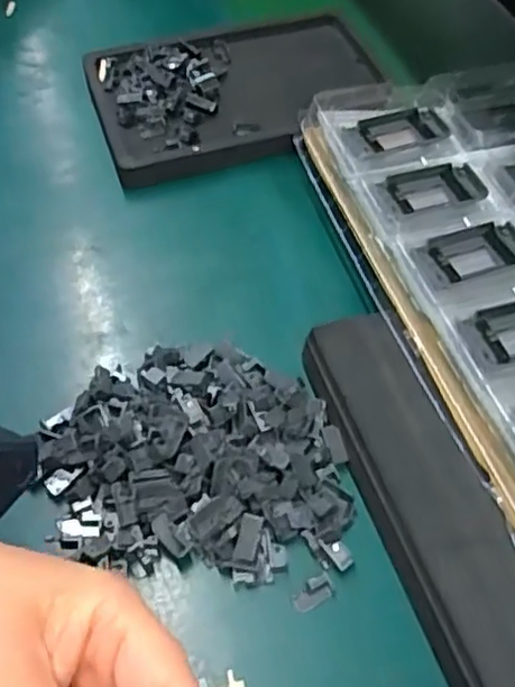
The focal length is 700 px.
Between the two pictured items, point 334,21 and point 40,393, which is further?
point 334,21

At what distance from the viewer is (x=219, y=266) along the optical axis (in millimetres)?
489

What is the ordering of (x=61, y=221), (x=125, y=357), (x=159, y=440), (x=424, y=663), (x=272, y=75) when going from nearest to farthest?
(x=424, y=663) → (x=159, y=440) → (x=125, y=357) → (x=61, y=221) → (x=272, y=75)

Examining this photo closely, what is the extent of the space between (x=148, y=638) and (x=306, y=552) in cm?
18.4

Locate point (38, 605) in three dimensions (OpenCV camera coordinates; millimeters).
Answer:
(-62, 73, 205)

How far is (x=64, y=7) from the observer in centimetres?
64.8

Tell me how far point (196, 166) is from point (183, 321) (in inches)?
5.33

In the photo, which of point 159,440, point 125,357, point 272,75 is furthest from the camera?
point 272,75

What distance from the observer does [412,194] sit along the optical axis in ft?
1.522

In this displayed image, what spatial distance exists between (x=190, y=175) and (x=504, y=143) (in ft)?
0.756

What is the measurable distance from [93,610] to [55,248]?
1.057 ft

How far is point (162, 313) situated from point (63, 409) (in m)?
0.091

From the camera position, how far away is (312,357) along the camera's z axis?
0.425 metres

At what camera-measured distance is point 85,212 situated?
50.7 cm

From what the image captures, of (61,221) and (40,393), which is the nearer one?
(40,393)

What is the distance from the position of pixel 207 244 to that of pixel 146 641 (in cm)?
33.1

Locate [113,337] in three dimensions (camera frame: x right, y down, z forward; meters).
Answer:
(-0.092, -0.005, 0.449)

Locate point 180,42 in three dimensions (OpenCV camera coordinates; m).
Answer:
(-0.068, -0.262, 0.584)

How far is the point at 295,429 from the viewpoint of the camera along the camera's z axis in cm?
40.5

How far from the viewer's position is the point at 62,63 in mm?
598

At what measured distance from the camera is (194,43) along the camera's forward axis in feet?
1.933

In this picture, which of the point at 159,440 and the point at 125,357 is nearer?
the point at 159,440

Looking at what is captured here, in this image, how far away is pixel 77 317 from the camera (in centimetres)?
45.5
